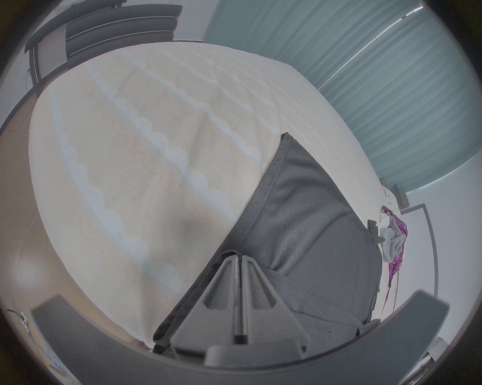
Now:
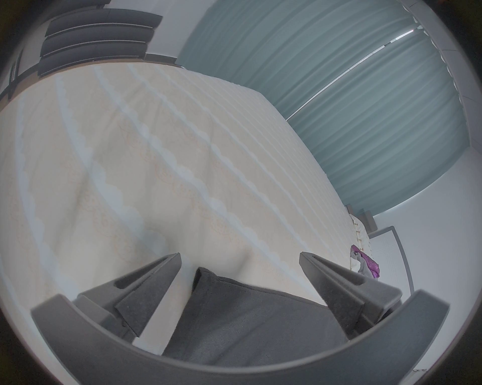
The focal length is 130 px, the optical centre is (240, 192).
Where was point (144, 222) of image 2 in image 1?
[253, 110]
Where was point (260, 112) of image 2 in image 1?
[294, 80]
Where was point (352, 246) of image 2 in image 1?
[383, 206]
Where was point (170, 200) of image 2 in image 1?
[261, 107]
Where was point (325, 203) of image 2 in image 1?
[356, 158]
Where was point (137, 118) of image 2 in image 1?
[229, 73]
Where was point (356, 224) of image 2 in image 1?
[389, 195]
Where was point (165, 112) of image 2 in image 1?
[241, 72]
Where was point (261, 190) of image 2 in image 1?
[305, 121]
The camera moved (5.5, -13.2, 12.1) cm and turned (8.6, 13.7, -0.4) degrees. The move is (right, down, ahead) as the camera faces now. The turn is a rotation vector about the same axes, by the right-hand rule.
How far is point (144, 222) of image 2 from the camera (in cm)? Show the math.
Same point in image 1: (253, 110)
Lens distortion: too large to triangulate
Estimated depth ≈ 9.4 cm
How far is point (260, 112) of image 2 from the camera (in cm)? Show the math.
Same point in image 1: (294, 80)
Lens distortion: too large to triangulate
Estimated depth ≈ 52.4 cm
